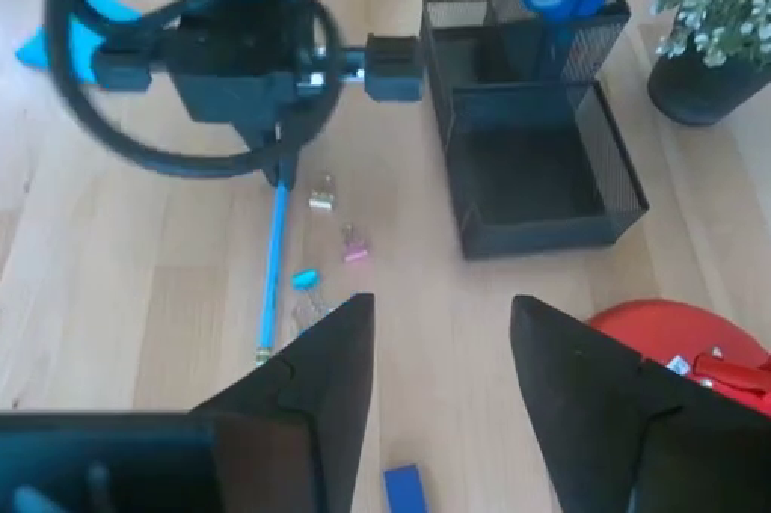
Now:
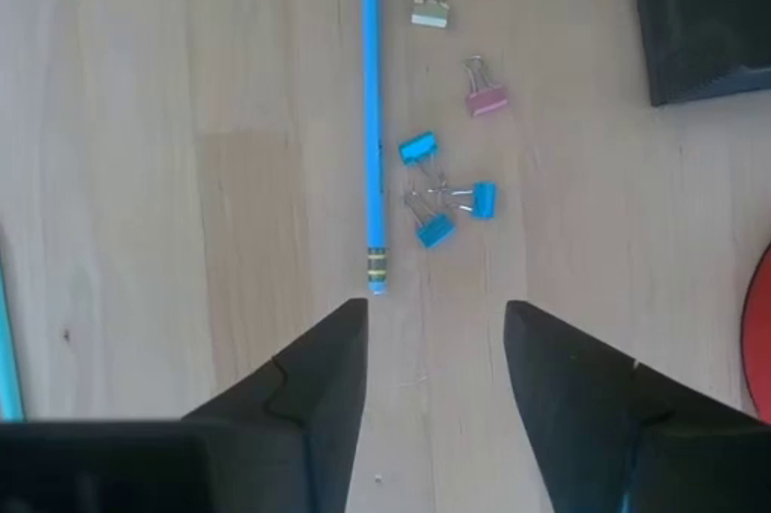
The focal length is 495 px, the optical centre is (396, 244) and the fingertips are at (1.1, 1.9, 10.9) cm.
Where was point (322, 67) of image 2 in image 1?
[247, 228]
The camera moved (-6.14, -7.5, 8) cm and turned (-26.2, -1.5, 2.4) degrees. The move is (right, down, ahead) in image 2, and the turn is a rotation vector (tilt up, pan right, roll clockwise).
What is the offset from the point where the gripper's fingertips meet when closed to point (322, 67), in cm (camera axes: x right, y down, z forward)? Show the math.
Match in image 1: (247, 228)
Lens distortion: small
Corrected for the turn = (247, 228) rotated by (26.2, 1.5, -2.4) degrees = (237, -11)
Parallax in x = 237 - 322 = -85 px
Pixels from centre = 237 - 396 = -159 px
Depth = (focal length * move right - pixels from centre * move ahead) / parallax = (495 * (-6.14) - (-159) * 8) / (-85) = (-3039.3 - (-1272)) / (-85) = -1767.3 / (-85) = 20.8 cm
Right of the camera = (x - centre x) * depth / focal length = (322 - 396) * 20.8 / 495 = -3.1 cm
Down from the camera = (y - centre y) * depth / focal length = (67 - 244) * 20.8 / 495 = -7.4 cm
Offset = (right, down, depth) - fingertips = (-3.1, -7.4, 20.8) - (1.1, 1.9, 10.9) = (-4.2, -9.3, 9.9) cm
Between the fingers? no
